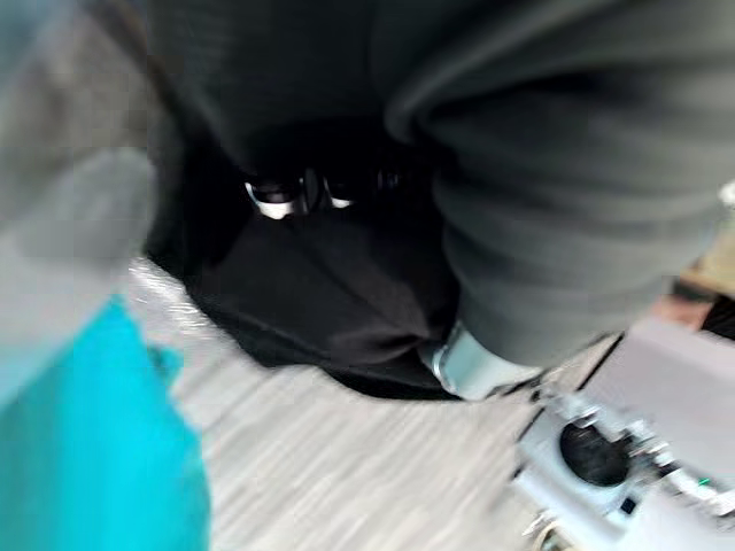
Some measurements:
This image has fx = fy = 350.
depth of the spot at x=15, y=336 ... 105 mm
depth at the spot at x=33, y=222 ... 99 mm
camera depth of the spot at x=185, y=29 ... 74 mm
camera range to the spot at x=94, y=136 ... 103 mm
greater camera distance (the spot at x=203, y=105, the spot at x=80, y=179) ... the spot at x=80, y=179
